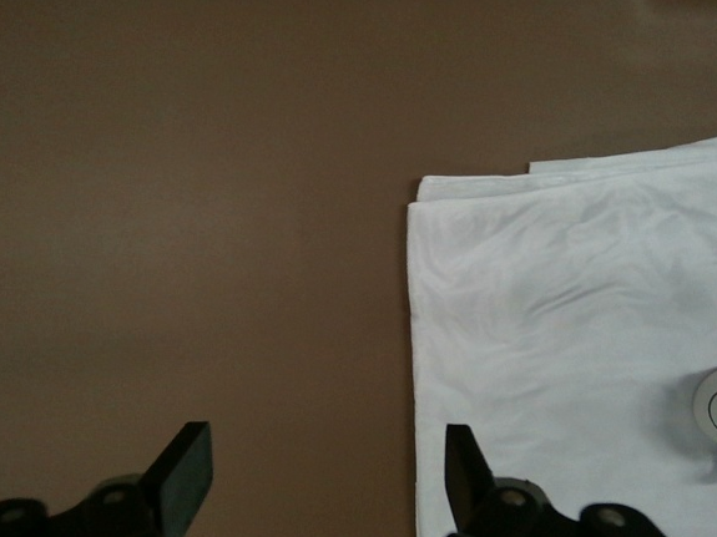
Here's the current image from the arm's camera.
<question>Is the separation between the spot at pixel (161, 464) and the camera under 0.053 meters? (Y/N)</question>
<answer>N</answer>
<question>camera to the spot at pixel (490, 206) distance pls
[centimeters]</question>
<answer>roughly 50.2 centimeters</answer>
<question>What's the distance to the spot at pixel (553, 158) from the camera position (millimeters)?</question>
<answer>roughly 504 millimeters</answer>
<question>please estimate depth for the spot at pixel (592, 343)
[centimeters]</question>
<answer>roughly 51.3 centimeters</answer>
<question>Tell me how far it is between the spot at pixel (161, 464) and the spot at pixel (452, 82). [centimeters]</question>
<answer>roughly 46.7 centimeters</answer>
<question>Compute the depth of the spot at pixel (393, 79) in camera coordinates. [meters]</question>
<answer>roughly 0.495 meters</answer>
